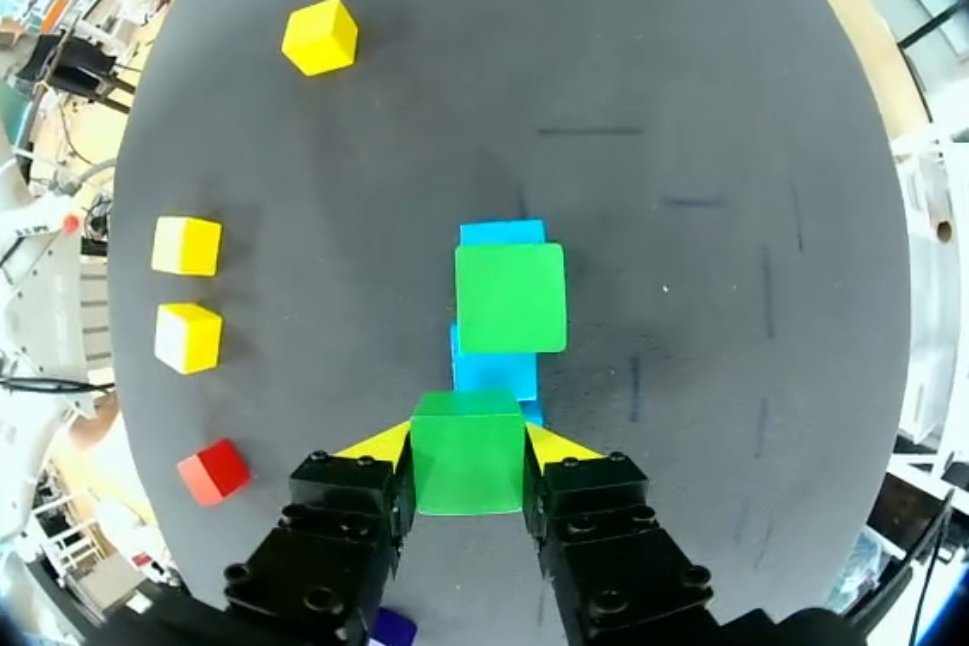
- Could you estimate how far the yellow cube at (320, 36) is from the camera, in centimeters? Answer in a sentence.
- The yellow cube at (320, 36) sits 13.3 cm from the camera.
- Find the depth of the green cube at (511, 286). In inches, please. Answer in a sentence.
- The camera sees the green cube at (511, 286) at a depth of 3.8 in.
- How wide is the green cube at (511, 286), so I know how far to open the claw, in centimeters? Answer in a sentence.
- To grasp the green cube at (511, 286), the gripper must open about 2.9 cm.
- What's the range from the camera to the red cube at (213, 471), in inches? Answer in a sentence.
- The red cube at (213, 471) lies at roughly 5.7 in from the camera.
